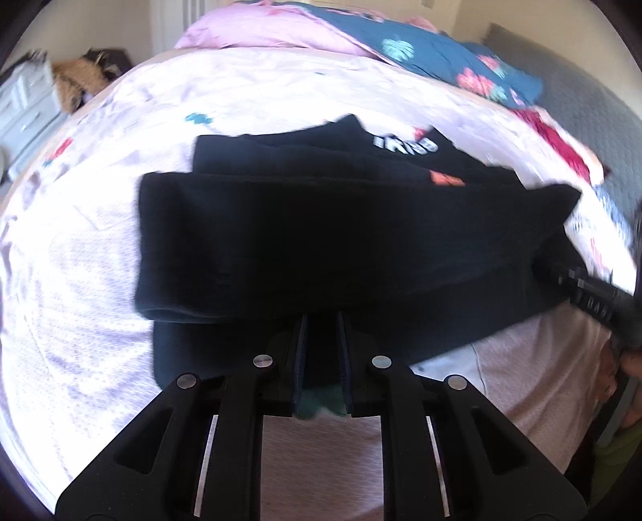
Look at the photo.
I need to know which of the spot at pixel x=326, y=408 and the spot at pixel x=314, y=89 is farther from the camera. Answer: My answer is the spot at pixel x=314, y=89.
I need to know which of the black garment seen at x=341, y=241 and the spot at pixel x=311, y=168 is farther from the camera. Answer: My answer is the spot at pixel x=311, y=168.
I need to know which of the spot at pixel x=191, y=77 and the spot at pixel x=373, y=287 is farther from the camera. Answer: My answer is the spot at pixel x=191, y=77.
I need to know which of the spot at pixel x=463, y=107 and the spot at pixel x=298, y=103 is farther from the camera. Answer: My answer is the spot at pixel x=463, y=107.
